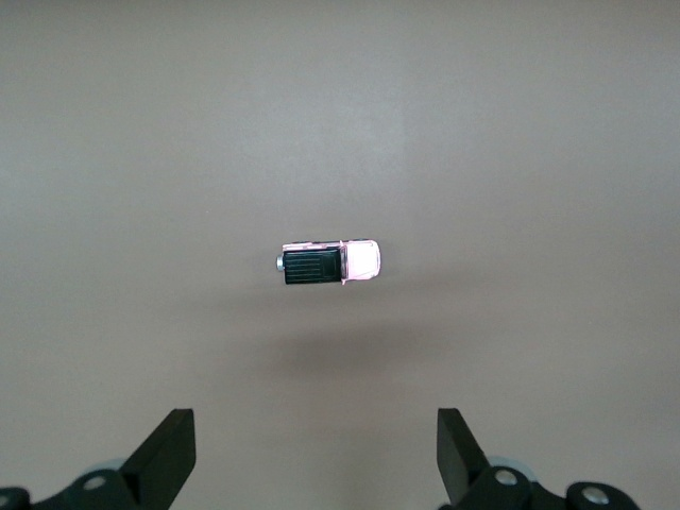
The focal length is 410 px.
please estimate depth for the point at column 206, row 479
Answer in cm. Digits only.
60.6
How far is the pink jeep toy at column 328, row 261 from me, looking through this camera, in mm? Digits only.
510
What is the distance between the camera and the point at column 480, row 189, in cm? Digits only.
54.2
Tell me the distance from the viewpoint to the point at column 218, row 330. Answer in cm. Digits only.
57.2
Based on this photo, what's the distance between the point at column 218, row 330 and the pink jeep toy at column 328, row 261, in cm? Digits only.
19.3
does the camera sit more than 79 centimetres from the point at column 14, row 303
No
